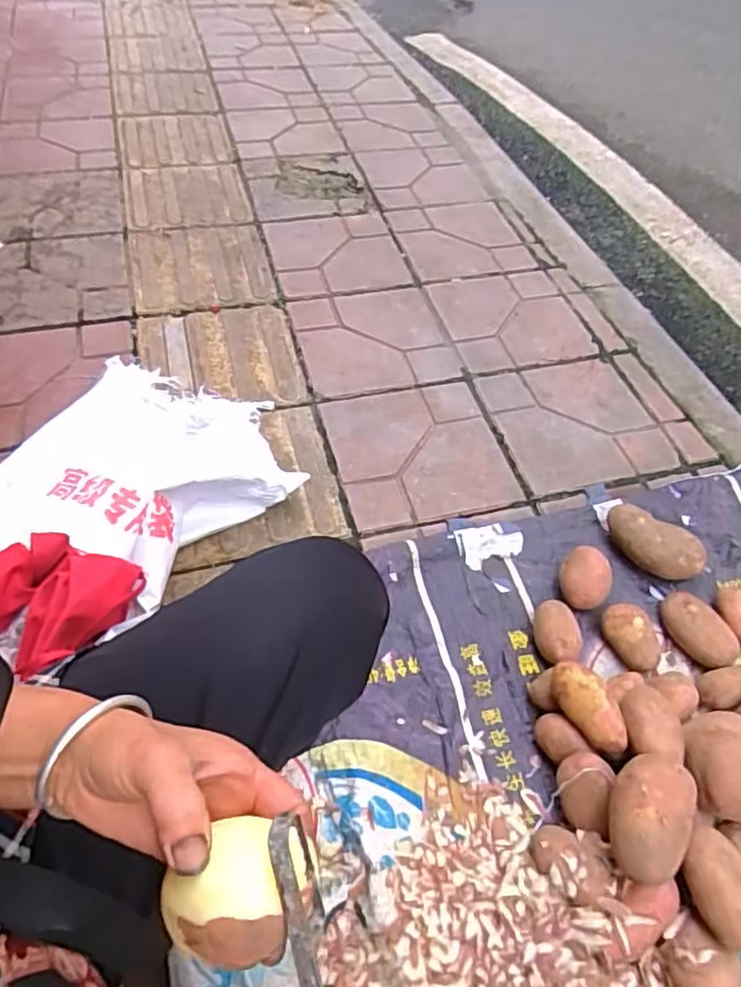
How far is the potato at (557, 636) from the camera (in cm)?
89.1
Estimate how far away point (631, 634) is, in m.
0.862
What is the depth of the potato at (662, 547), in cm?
97.5
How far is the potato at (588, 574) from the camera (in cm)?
93.7
